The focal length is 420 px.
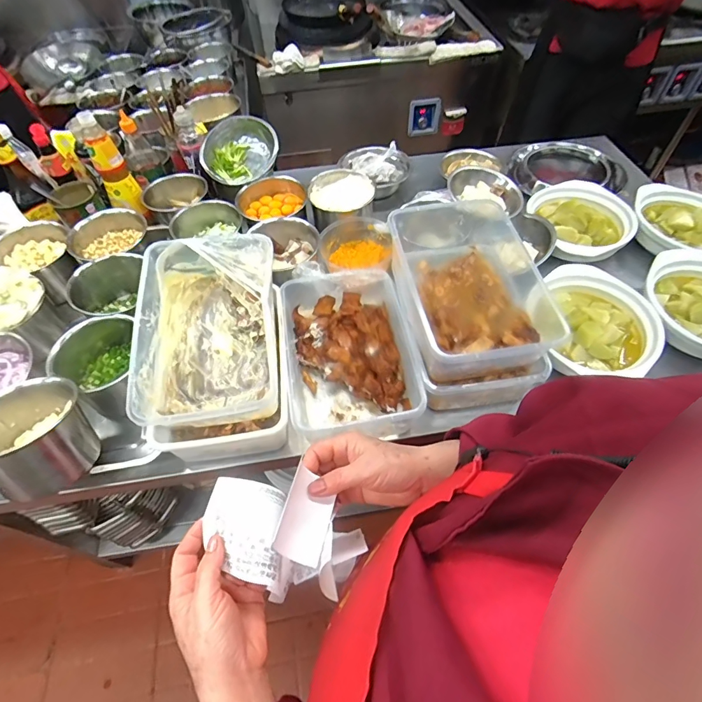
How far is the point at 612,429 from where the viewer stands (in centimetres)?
25.7

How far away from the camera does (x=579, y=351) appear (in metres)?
0.722

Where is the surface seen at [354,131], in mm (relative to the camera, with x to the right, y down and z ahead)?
(16, -971, 1839)

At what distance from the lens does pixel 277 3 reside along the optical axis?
1982 millimetres

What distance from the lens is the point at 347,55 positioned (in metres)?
1.657

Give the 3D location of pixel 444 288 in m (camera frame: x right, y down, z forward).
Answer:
(0.167, -0.113, 0.746)

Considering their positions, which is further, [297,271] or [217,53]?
[217,53]

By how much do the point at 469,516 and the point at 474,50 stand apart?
5.993 ft

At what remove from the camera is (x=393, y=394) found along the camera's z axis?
0.696 metres

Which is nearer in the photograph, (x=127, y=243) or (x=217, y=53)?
(x=127, y=243)

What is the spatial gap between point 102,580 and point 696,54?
8.959 ft

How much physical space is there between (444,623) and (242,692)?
19.9 centimetres

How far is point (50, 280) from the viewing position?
0.852 m

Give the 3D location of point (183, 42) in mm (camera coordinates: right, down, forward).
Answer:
(-610, -1122, 1511)

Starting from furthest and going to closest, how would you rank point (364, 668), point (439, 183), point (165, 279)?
point (439, 183) → point (165, 279) → point (364, 668)

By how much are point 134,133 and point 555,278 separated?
96.3cm

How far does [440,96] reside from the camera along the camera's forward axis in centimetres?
171.9

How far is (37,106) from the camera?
1424 mm

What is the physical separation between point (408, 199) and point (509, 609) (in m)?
1.089

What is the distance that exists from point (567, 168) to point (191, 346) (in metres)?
1.057

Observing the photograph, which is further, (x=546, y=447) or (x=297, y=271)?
(x=297, y=271)

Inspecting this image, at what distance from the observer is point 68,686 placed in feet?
3.632

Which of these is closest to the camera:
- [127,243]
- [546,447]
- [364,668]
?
[364,668]
